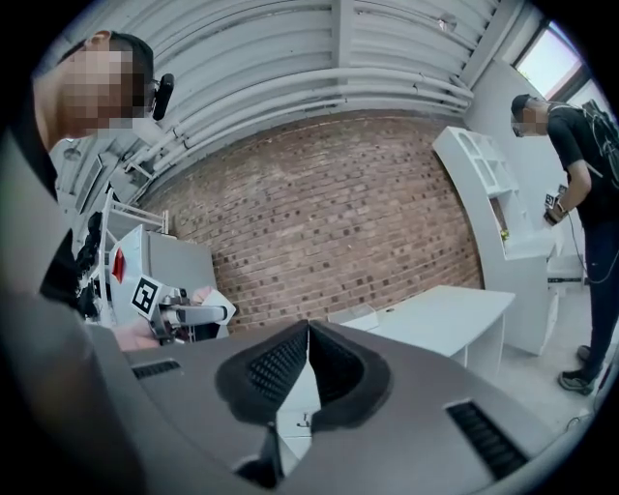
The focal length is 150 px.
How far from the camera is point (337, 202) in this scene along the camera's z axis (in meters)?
1.015

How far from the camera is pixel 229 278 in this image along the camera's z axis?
3.243 ft

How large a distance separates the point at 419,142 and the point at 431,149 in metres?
0.148

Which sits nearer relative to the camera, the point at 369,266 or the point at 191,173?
the point at 369,266

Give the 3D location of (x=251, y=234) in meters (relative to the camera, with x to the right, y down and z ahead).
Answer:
(-0.443, -0.092, 1.023)

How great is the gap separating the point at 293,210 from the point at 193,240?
35.71 inches

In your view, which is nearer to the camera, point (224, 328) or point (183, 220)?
point (224, 328)

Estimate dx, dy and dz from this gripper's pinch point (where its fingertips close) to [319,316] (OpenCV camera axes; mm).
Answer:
(56, 414, 812)

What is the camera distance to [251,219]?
3.405 ft

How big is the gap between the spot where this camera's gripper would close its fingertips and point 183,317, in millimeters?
206

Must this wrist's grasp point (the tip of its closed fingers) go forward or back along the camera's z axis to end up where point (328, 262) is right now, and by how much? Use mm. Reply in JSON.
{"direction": "forward", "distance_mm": 856}

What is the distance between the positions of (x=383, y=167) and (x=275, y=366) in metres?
1.345

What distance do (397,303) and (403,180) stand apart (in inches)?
37.53

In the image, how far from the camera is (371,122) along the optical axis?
1.117 m

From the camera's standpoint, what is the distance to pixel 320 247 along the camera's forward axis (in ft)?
3.212

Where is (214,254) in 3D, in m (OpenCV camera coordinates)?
(-0.772, 0.062, 1.022)

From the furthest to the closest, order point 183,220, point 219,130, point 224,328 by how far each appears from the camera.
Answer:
point 183,220
point 219,130
point 224,328

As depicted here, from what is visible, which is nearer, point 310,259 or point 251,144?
point 310,259

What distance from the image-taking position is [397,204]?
38.89 inches

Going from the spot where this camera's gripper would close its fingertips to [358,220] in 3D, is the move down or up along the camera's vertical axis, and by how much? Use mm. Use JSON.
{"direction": "up", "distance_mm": 236}

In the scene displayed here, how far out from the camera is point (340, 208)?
1.008m

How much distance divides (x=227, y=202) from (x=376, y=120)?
5.317 feet

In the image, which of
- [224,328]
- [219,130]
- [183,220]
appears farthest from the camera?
[183,220]

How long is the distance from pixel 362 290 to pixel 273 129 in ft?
5.342

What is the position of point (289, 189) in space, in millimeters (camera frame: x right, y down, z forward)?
(-171, -439, 1053)

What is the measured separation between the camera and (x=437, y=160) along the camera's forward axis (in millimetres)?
1021

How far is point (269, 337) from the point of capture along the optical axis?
0.084 m
